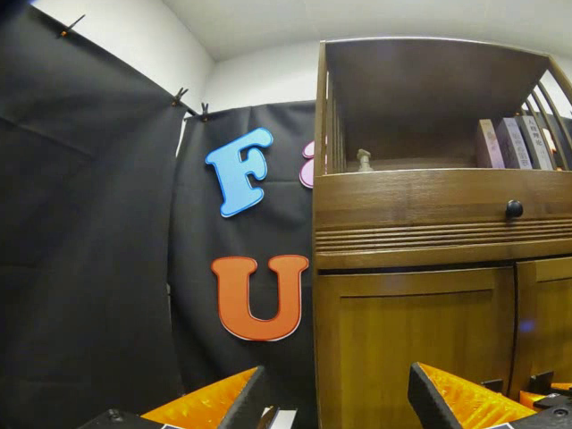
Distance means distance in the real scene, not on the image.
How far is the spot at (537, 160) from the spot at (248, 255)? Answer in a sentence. The Euclidean distance from the spot at (537, 160) to the spot at (248, 255) measures 764 mm.
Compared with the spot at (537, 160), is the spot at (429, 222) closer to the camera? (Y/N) Y.
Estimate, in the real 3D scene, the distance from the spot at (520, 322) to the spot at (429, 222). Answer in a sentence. The real-world distance between the spot at (520, 322) and the spot at (429, 222) is approximately 180 mm.
